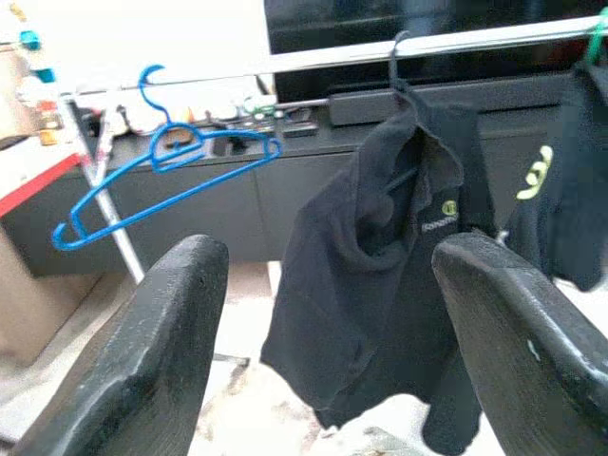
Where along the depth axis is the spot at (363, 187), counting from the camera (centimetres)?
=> 39.8 cm
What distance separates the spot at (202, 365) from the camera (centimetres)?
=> 8.0 cm
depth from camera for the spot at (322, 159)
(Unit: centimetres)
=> 93.4 cm
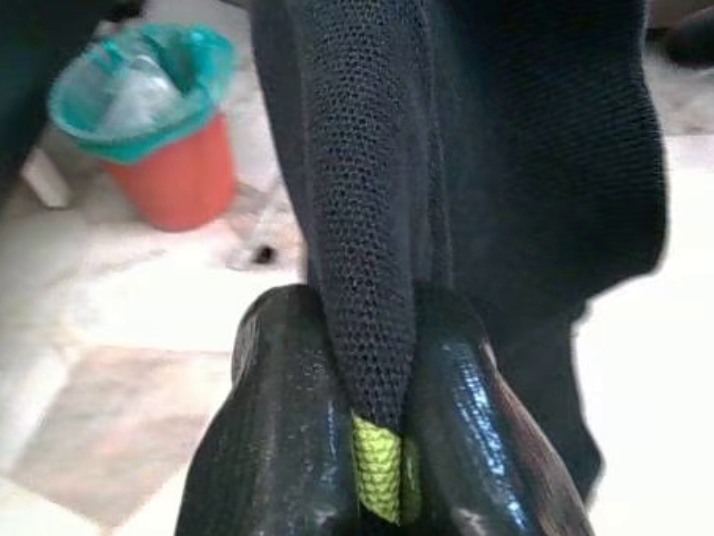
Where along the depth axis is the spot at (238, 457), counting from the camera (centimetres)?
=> 5.8 cm
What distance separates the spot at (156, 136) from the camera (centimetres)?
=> 87.4 cm
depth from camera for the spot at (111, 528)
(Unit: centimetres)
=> 80.9 cm
